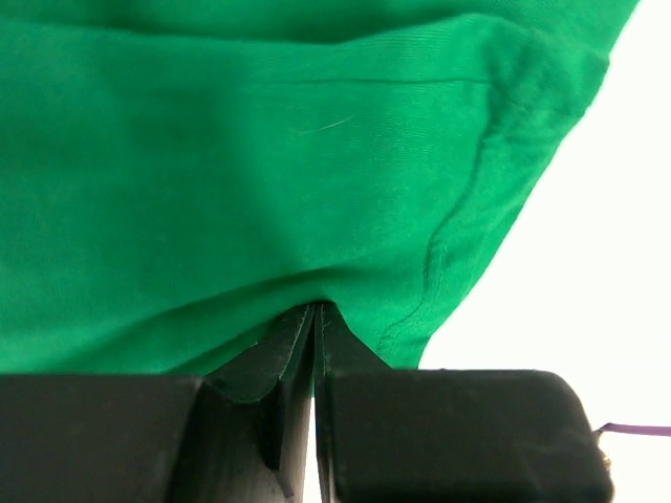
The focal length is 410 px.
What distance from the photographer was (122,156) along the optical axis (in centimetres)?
10.4

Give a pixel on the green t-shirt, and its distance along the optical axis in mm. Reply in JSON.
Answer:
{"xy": [263, 157], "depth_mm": 113}

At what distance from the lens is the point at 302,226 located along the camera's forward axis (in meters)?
0.125

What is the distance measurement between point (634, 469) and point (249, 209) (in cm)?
47.8

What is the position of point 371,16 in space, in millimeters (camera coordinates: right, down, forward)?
(10, -61, 102)

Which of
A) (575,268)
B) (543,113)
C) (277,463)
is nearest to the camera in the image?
(277,463)

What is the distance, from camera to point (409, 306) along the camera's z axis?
0.514 ft

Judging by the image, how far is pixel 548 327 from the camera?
20.8 centimetres

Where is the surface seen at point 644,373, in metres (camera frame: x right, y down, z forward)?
(0.219, 0.081, 0.283)

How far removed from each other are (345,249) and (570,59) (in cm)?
9.0

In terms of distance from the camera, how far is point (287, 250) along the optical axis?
0.420ft

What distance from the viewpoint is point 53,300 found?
0.115 meters

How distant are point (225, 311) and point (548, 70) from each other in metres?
0.125

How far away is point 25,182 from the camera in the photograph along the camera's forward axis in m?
0.100

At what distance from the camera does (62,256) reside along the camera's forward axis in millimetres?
111

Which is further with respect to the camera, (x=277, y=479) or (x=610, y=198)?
(x=610, y=198)

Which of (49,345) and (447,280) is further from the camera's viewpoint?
(447,280)

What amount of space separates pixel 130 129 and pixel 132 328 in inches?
2.41
